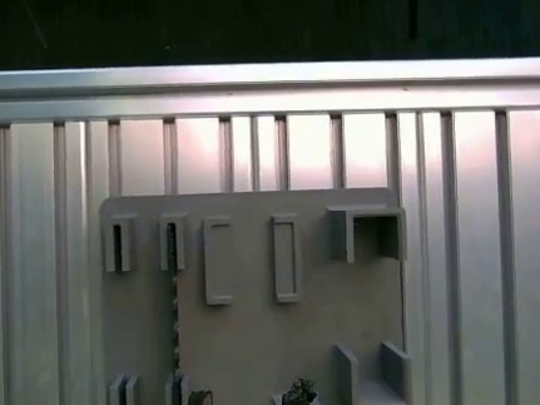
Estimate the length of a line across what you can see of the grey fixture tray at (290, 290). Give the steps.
Actual size ≈ 20.7 cm
Opposite edges: (104, 333), (402, 322)
Size in pixels = √((402 − 104)² + (333 − 322)²) = 298 px
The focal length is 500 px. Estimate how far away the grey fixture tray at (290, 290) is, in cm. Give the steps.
Depth = focal length × actual size / size in pixels = 500 × 20.7 / 298 = 34.7 cm
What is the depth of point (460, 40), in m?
1.161
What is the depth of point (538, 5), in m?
1.171
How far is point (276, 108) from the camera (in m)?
0.355
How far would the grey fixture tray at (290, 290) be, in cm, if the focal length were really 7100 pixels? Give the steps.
Depth = focal length × actual size / size in pixels = 7100 × 20.7 / 298 = 493.2 cm
